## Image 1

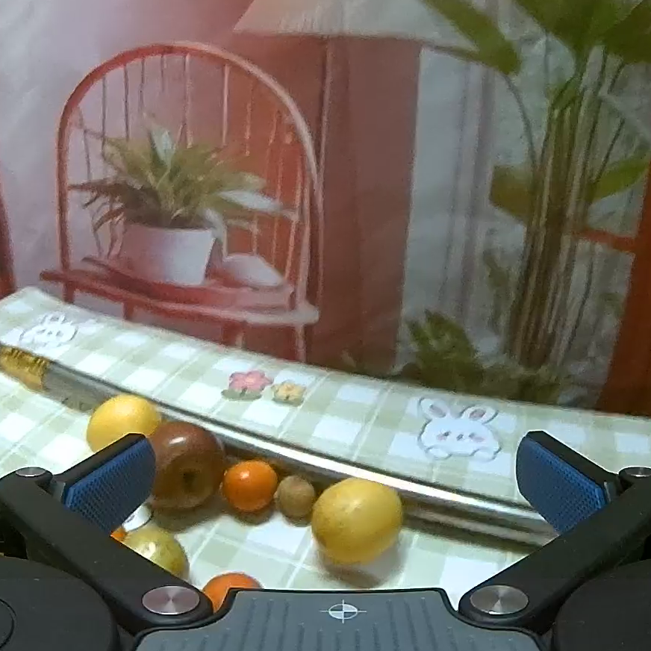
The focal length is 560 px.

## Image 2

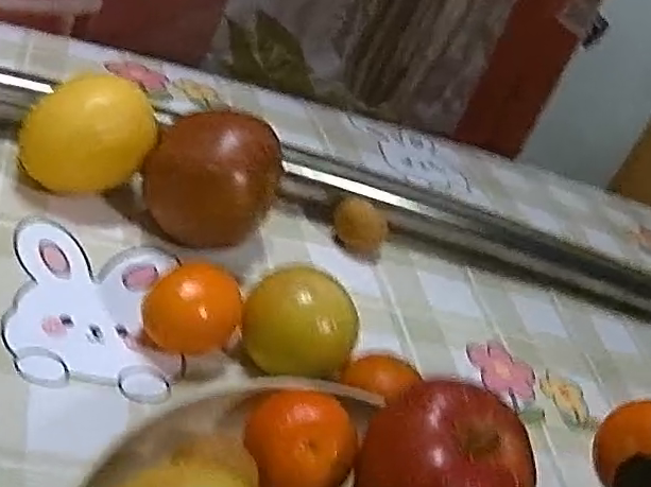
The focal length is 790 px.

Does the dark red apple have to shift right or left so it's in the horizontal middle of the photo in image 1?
right
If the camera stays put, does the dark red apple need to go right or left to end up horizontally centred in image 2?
right
